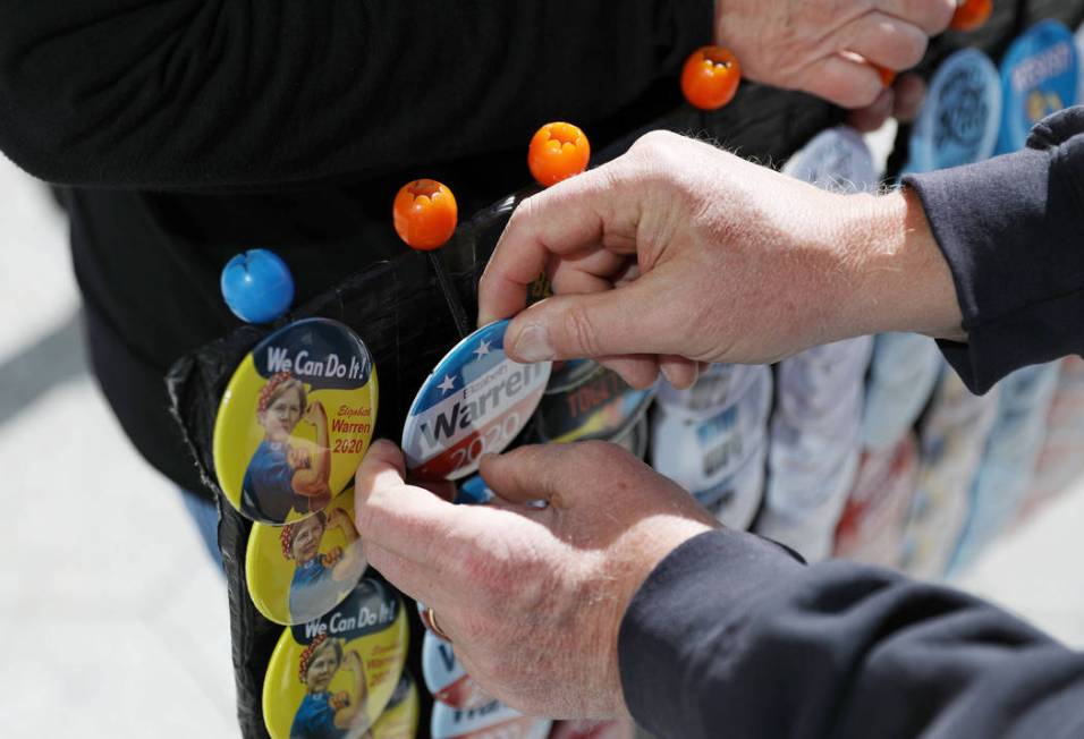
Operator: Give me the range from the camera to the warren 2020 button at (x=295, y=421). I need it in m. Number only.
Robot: 0.610
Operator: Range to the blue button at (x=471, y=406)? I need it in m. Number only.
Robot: 0.655
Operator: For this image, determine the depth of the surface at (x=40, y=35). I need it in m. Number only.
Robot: 0.587
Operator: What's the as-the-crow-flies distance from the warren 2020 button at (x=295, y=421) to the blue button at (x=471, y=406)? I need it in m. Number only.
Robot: 0.074
